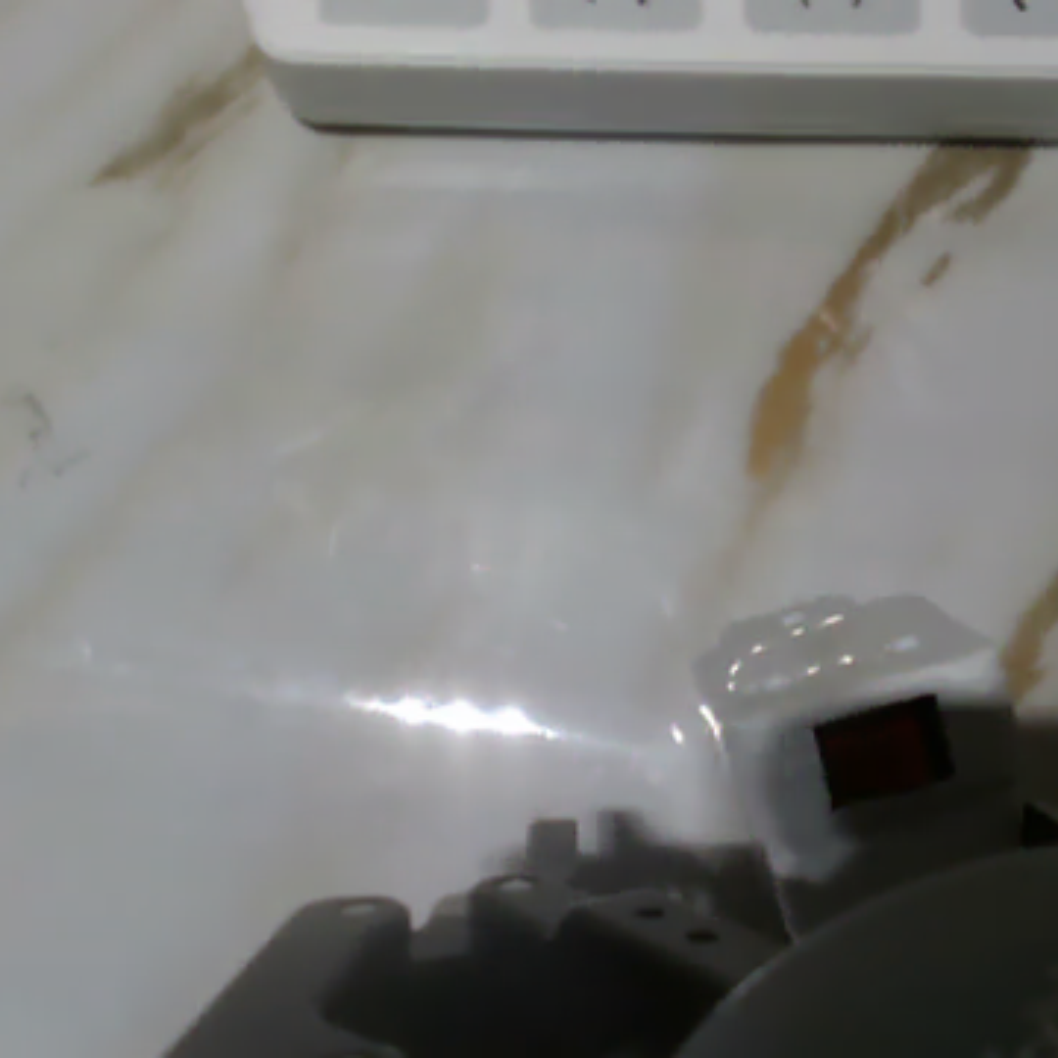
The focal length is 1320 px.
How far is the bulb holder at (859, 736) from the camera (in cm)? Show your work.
Physical size ~ 4.3 cm
Edge pixels: (740, 790), (1004, 684)
Size in pixels = sqrt((1004 - 740)**2 + (790 - 684)**2) = 284 px
Depth = focal length * physical size / size in pixels = 1320 * 4.3 / 284 = 20.0 cm
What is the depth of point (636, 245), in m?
0.287
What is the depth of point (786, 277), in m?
0.285
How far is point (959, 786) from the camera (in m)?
0.199
